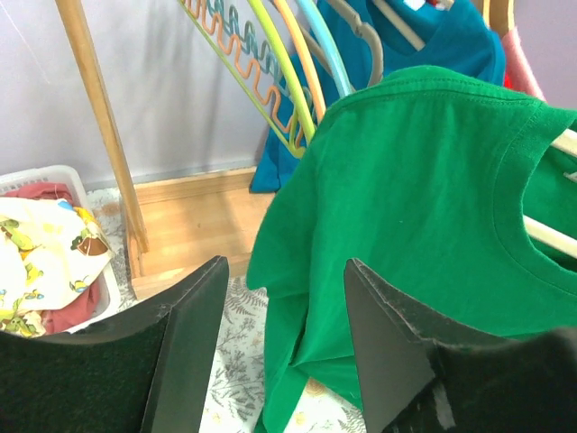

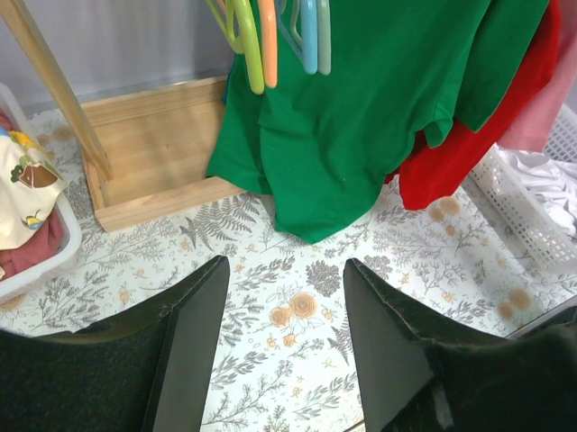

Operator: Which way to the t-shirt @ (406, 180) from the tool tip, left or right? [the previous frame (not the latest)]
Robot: Right for the t-shirt @ (406, 180).
